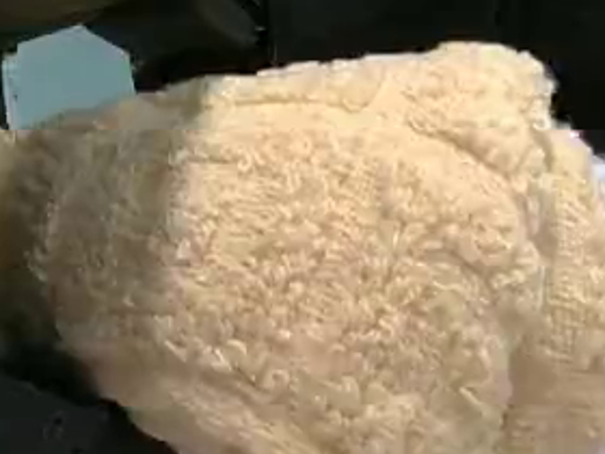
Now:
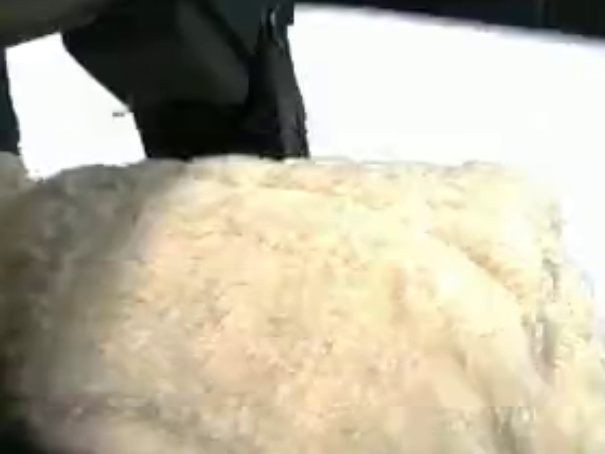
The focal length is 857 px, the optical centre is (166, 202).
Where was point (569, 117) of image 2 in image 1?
out of view
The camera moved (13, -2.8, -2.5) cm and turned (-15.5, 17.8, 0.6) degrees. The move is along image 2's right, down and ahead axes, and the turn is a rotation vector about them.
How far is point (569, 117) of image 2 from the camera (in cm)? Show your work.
In image 1: out of view, so can't triangulate
Depth by eye ≈ 42.9 cm
